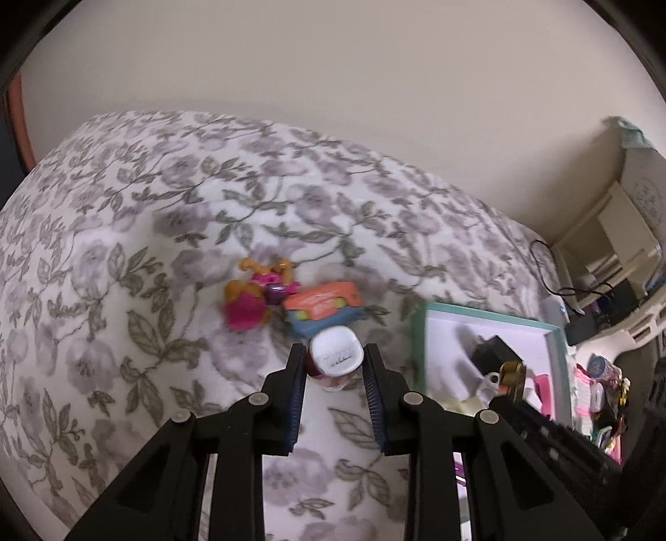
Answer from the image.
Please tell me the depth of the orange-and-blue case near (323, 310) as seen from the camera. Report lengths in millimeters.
roughly 218mm
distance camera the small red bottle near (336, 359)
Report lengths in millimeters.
roughly 108mm
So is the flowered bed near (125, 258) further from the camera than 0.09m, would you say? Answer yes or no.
yes
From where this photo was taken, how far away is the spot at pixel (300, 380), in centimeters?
roughly 9.6cm
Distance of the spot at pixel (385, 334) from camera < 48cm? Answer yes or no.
yes
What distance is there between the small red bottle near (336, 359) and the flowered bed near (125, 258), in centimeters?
roughly 25.3cm
